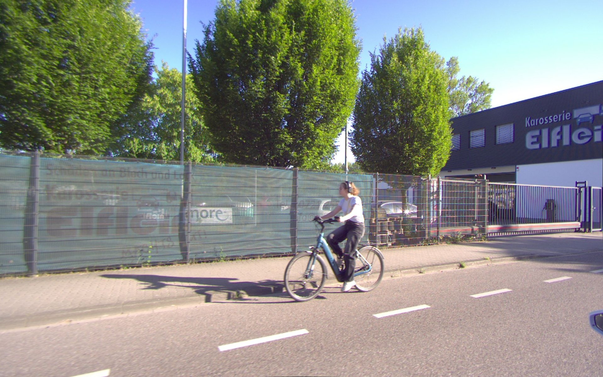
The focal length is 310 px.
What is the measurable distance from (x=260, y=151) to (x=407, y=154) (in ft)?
15.2

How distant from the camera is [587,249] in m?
9.70

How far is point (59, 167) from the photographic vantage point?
5504 millimetres

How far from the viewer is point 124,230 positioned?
602 cm

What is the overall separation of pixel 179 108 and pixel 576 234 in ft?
51.7

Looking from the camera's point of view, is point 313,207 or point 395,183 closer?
point 313,207

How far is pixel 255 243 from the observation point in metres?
7.24

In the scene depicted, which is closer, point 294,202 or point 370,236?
point 370,236

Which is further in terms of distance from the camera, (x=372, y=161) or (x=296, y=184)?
(x=372, y=161)

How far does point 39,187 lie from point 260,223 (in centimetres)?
414

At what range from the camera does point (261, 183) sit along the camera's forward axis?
7.24 m

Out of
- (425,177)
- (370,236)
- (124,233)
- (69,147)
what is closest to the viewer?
(370,236)

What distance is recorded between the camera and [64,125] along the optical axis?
20.3ft

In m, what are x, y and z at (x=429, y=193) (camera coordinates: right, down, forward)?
(4.66, 0.09, 11.45)

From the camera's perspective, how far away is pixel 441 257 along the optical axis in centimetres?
762

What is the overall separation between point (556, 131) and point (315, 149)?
20025mm

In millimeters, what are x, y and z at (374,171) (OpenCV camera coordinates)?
(2340, -612, 10183)

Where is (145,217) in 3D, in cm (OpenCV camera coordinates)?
(-316, 52, 620)

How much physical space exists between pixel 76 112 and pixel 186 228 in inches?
120

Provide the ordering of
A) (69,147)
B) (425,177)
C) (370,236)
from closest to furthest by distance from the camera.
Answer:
1. (370,236)
2. (69,147)
3. (425,177)

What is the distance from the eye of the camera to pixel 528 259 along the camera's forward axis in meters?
8.07

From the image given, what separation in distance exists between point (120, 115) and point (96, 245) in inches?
120

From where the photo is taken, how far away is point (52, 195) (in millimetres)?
5563
